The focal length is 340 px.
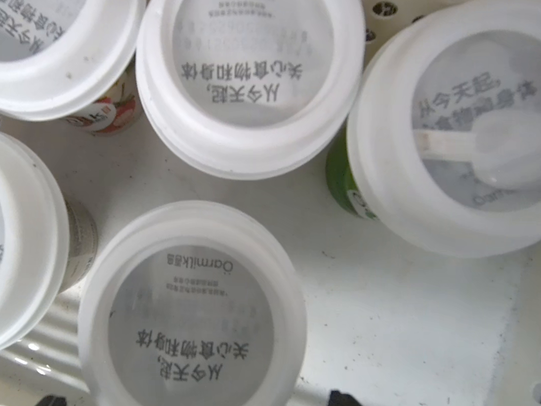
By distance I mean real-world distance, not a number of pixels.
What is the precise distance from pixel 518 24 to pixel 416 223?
59 millimetres

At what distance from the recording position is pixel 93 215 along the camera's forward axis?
16.2 centimetres

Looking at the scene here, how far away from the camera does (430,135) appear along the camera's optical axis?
116mm

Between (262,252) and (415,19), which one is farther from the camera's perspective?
(415,19)

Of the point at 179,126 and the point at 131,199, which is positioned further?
the point at 131,199

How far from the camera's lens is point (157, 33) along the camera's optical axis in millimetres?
95

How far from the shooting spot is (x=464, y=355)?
18.9 cm

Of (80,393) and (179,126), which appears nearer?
(179,126)

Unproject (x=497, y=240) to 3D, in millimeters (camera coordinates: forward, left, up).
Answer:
(112, -62, -10)

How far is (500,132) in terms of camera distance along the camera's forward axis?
0.393 ft

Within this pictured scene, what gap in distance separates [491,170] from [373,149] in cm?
3.7

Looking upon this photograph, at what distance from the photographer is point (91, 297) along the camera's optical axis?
0.295 ft

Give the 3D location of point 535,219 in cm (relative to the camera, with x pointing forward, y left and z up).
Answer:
(11.3, -7.1, -0.5)

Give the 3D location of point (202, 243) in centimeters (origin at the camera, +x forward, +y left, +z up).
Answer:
(9.6, 2.0, -1.1)

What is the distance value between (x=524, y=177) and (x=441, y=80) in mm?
36

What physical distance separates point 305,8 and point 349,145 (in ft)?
0.135

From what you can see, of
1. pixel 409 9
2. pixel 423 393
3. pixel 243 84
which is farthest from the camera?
pixel 423 393

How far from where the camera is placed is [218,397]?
9.4cm

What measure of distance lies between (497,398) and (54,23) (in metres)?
0.240

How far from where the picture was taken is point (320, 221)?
182mm

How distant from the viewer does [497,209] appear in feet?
0.380

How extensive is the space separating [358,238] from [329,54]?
0.323 ft

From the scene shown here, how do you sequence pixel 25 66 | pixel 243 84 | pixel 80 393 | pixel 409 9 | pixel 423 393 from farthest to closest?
1. pixel 423 393
2. pixel 80 393
3. pixel 409 9
4. pixel 243 84
5. pixel 25 66
